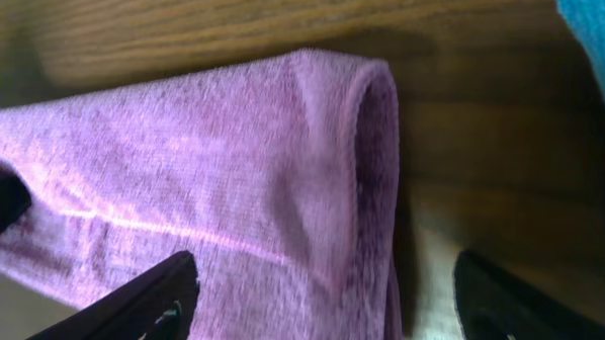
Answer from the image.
Question: Lateral offset, tool tip to the blue cloth located at x=601, y=0, in inches? Digits only. Positive means right.
Answer: +2.0

Question: To aim at the blue cloth located at x=601, y=0, must I shift up or down in what my camera sees?
Answer: up

